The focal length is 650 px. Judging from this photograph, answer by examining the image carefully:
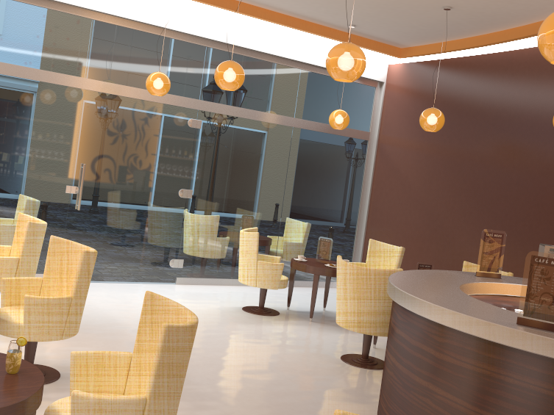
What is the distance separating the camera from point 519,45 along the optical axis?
28.5 ft

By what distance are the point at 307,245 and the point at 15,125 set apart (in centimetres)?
479

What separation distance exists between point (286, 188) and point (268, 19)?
102 inches

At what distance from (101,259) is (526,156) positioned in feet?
18.6

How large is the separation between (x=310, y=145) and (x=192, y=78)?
2247 mm

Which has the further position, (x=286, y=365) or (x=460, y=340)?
(x=286, y=365)

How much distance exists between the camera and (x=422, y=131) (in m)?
10.1

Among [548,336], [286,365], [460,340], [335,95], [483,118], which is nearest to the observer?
[548,336]

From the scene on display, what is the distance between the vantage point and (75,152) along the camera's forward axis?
327 inches

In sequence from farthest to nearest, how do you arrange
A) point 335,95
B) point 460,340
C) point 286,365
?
point 335,95 > point 286,365 > point 460,340

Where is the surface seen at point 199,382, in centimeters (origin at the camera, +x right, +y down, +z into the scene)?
(-63, 141, 530)

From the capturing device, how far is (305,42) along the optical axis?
9.90m

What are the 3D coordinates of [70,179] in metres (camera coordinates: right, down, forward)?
(-2.65, -0.36, 8.31)

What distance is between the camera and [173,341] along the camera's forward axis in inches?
117

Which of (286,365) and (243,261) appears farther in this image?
(243,261)

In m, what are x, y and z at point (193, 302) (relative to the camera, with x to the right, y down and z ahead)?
(-1.05, 1.20, 8.28)

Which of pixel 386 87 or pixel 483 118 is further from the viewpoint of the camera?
pixel 386 87

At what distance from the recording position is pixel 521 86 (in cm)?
850

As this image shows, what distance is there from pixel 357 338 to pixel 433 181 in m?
3.28

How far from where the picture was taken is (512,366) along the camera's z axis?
3556 mm

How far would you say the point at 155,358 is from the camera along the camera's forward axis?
2964 mm

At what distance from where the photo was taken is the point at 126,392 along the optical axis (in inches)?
140

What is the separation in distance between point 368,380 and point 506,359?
2563 mm
